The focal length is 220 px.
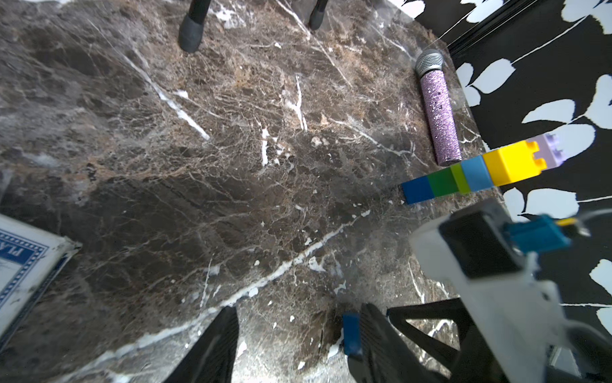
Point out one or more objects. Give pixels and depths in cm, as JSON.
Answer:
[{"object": "toy blocks", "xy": [466, 172], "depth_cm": 24.1}]

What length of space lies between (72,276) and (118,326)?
0.123 ft

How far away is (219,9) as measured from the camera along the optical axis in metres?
0.234

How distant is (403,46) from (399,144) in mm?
269

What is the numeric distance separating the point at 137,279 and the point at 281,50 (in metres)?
0.266

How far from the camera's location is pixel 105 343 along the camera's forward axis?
124 mm

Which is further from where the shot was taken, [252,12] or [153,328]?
[252,12]

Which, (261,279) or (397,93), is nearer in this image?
(261,279)

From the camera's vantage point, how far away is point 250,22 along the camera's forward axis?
255 mm

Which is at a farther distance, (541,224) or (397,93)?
(397,93)

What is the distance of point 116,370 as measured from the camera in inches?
4.90

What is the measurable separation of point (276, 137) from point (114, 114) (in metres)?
0.133

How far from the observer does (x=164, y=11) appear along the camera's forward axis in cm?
19.6

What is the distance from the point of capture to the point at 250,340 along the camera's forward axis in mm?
170

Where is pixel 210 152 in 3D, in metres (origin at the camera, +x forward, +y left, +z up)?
(0.188, 0.082, 0.032)

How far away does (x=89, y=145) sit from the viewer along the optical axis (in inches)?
5.56

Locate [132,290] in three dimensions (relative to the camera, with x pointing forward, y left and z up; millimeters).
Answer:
(137, 109, -58)

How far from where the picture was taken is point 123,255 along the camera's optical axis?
138 mm
